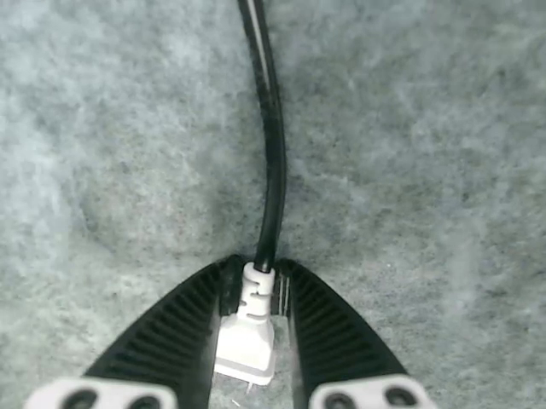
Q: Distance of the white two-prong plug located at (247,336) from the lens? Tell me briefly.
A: Around 0.116 m.
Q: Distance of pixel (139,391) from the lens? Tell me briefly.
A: Around 0.073 m.
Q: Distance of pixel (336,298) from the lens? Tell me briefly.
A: Around 0.102 m.
